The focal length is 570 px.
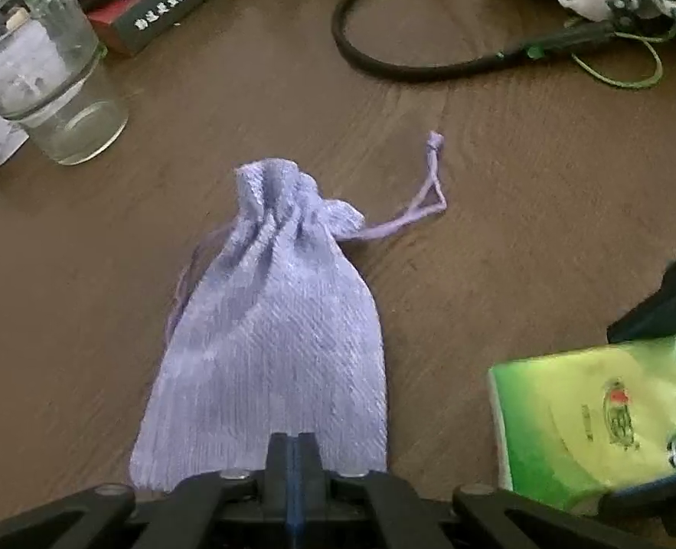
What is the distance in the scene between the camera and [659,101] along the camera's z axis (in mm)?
252

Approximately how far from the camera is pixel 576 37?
10.77 inches

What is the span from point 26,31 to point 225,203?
0.148 meters

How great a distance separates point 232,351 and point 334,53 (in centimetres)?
21.1

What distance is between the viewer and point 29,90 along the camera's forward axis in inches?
11.02

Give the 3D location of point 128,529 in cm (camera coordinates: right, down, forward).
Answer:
(-3.4, 4.1, 8.2)

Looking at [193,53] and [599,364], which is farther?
[193,53]

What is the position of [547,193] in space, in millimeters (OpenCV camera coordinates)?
(92, -36, 238)

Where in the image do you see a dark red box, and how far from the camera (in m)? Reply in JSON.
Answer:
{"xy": [161, 4], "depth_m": 0.391}

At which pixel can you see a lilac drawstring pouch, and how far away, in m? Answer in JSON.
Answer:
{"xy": [272, 330], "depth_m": 0.195}

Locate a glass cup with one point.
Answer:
(39, 77)

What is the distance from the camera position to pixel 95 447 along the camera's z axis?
8.85 inches

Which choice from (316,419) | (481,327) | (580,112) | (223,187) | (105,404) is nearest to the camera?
(316,419)

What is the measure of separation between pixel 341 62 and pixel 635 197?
18.4 centimetres

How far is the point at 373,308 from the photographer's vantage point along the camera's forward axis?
0.206 metres

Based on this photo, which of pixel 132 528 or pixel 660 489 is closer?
pixel 132 528

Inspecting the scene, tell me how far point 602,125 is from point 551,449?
0.171 metres

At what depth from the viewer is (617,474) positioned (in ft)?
0.470

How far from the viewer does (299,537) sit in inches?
4.03

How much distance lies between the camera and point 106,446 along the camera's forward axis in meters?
0.224
